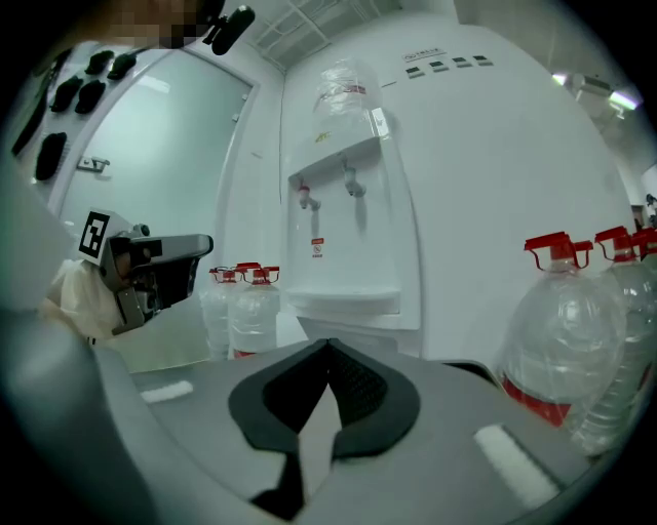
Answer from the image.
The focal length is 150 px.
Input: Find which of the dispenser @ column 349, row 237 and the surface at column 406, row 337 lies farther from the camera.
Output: The dispenser @ column 349, row 237 is farther.
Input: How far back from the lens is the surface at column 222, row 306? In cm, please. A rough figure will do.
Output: The camera is 60 centimeters from the surface at column 222, row 306.
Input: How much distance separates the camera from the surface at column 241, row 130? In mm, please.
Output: The surface at column 241, row 130 sits about 917 millimeters away.
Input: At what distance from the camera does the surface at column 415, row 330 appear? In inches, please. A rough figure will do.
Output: I'd estimate 8 inches.
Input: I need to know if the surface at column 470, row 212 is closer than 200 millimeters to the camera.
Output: No.
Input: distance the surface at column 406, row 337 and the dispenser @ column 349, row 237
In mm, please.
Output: Close to 212 millimeters.
